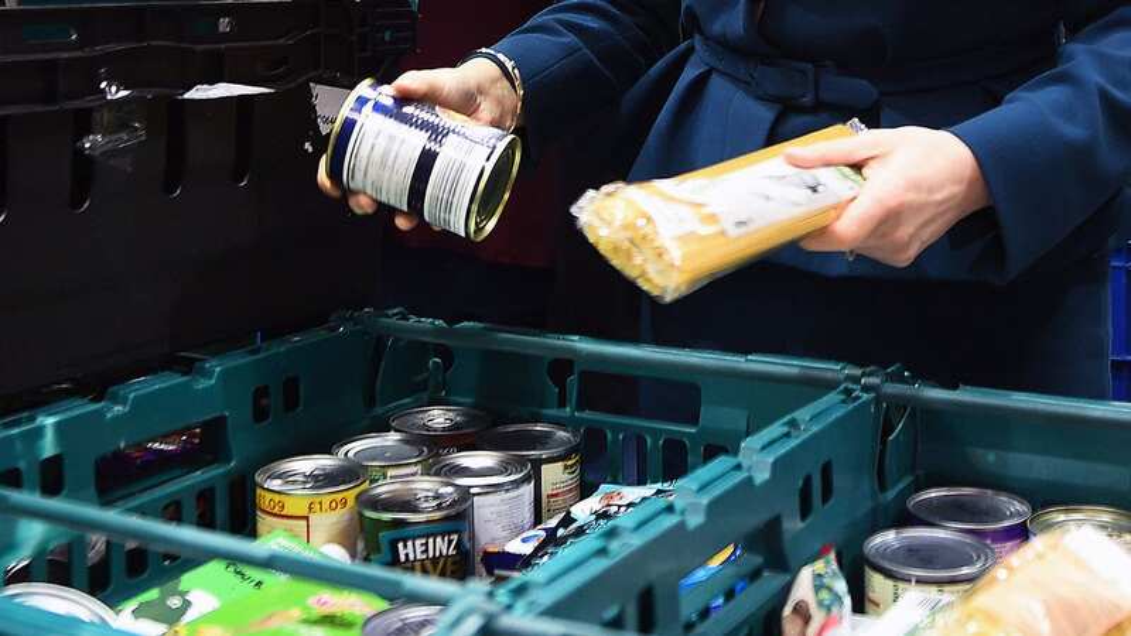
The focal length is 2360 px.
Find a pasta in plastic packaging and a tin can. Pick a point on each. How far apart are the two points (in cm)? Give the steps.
Pasta in plastic packaging: pixel (714, 216), depth ≈ 129.1 cm
Tin can: pixel (423, 160), depth ≈ 140.8 cm
Difference in the image plane ≈ 17.1 cm
Depth difference = 140.8 - 129.1 = 11.7 cm
Distance = √(difference in the image plane² + depth difference²) = √(17.1² + 11.7²) = 20.7 cm
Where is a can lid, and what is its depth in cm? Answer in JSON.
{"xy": [929, 554], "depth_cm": 136.4}
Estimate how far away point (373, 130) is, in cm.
142.3
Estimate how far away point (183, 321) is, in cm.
154.3
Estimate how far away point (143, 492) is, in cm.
147.9
